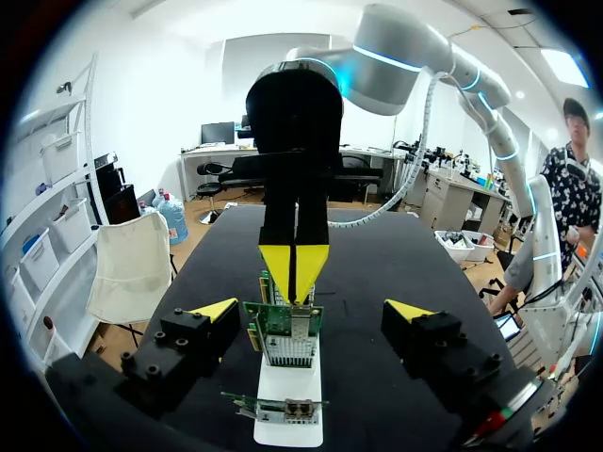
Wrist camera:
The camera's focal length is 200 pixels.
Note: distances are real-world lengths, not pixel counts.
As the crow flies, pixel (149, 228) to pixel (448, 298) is 123.1 cm.
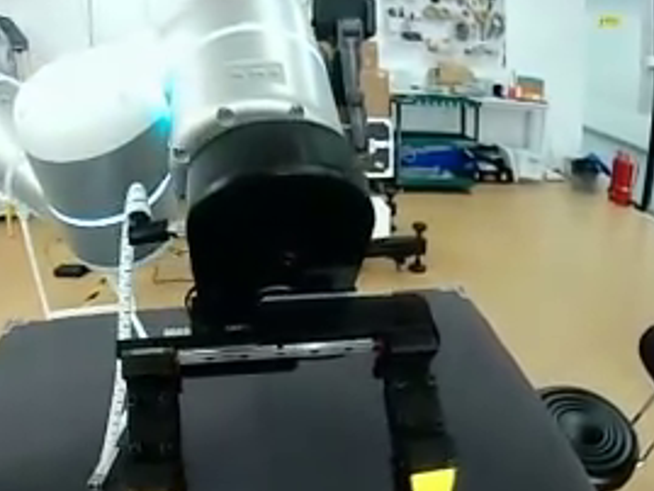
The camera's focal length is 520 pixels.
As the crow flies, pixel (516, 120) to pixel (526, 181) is 52.1 cm.
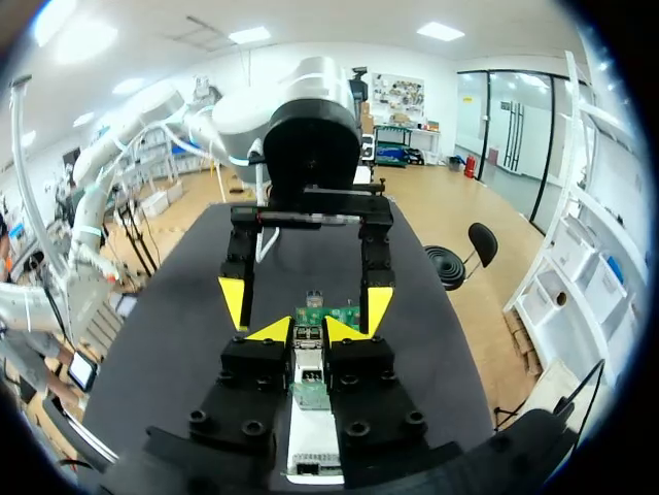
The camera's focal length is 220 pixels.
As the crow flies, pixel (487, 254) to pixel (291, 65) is 374.7 cm.
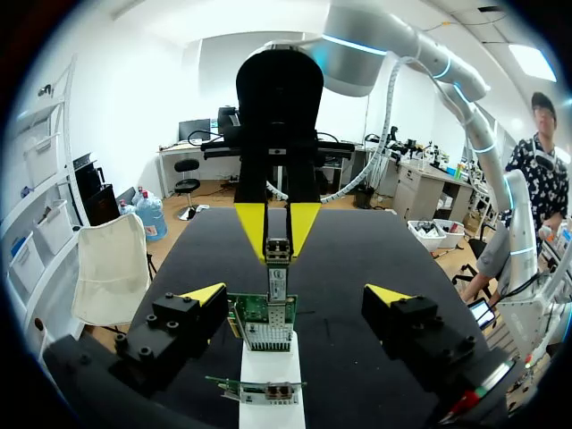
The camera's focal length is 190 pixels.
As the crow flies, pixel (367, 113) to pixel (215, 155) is 309.2 cm.
